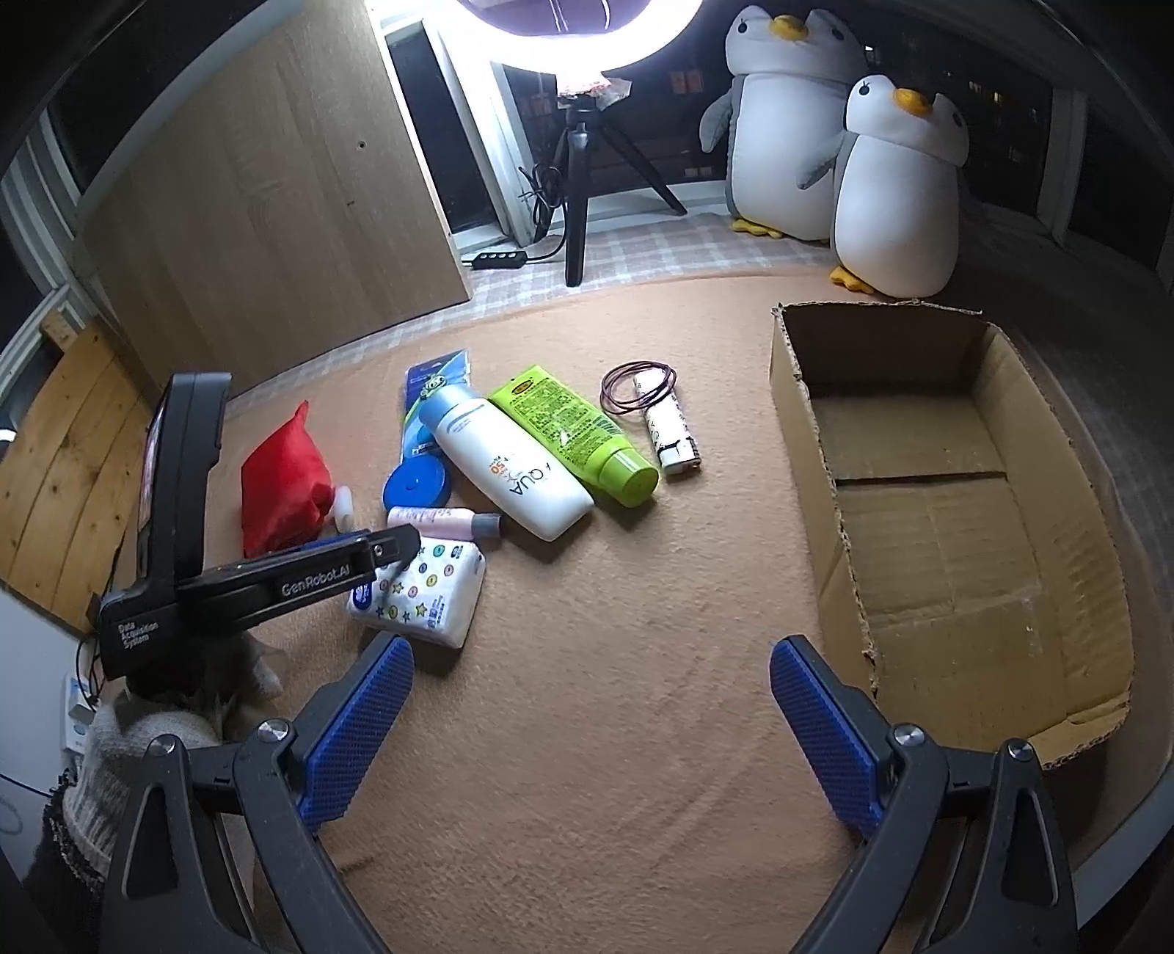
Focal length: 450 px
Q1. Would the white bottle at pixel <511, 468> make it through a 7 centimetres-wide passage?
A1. Yes.

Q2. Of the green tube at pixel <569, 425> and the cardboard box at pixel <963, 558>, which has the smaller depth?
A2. The cardboard box.

